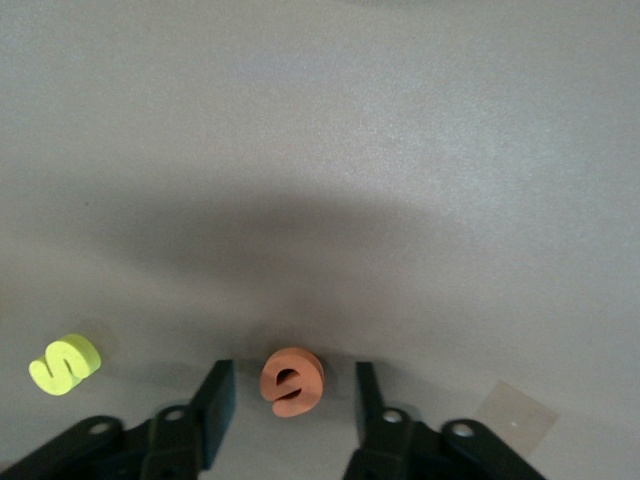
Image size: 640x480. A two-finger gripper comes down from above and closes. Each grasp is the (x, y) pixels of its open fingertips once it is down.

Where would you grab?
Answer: [[40, 320], [98, 402]]

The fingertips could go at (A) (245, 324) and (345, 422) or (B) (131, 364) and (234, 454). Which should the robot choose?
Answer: A

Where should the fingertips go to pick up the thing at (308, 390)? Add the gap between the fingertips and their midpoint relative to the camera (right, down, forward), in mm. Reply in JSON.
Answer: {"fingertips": [[238, 362], [349, 392]], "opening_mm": 48, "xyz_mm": [-12, 57, 161]}

